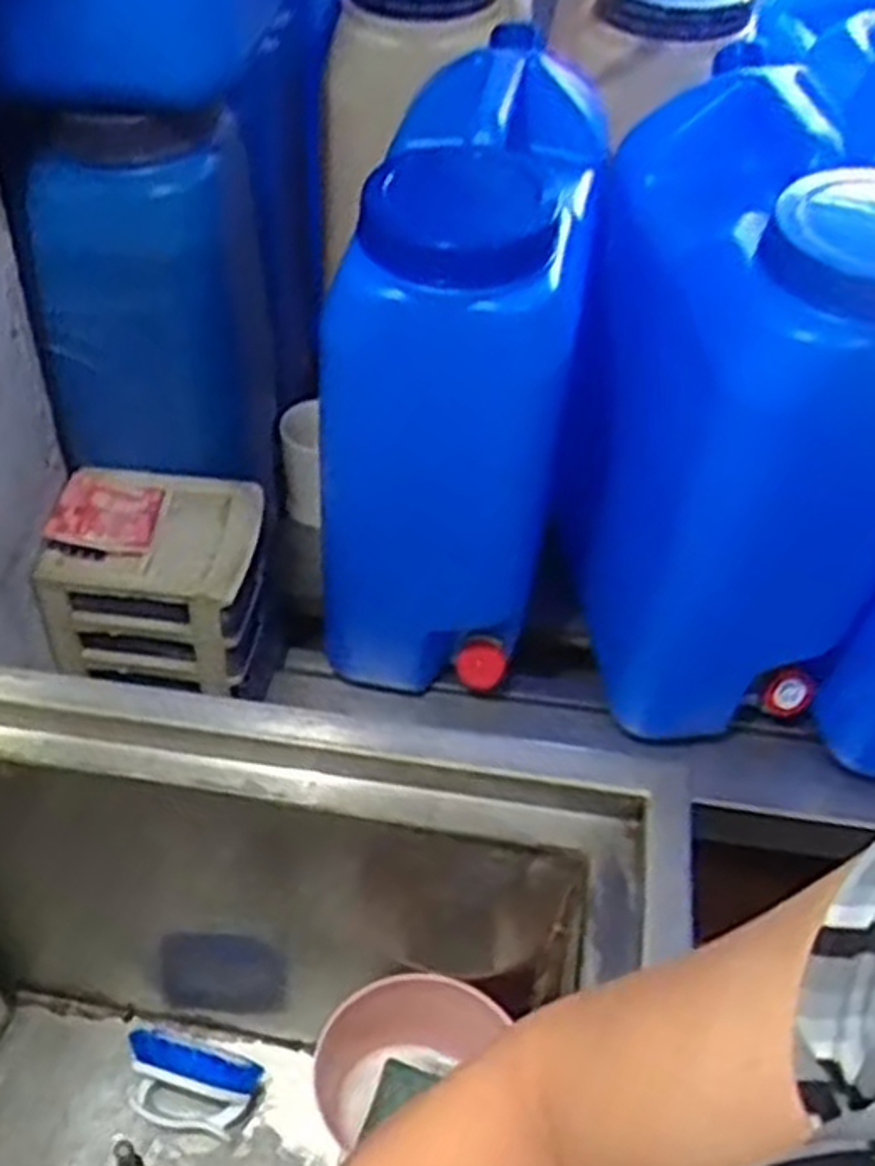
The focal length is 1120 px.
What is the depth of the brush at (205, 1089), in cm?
95.1
